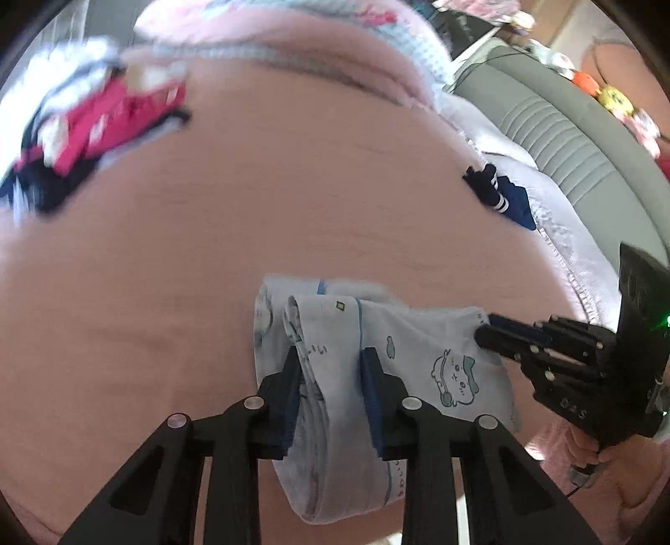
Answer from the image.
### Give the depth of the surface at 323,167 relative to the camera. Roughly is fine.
Estimated at 276 millimetres.

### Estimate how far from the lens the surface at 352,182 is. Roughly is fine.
It's roughly 278 millimetres from the lens.

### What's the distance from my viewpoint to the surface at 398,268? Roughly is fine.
It's about 227 millimetres away.

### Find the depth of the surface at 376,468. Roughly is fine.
Estimated at 92 millimetres.

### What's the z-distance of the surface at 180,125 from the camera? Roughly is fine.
Approximately 242 millimetres.

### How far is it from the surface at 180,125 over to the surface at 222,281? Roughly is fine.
They're about 248 millimetres apart.

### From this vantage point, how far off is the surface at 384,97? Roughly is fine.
That's 567 millimetres.

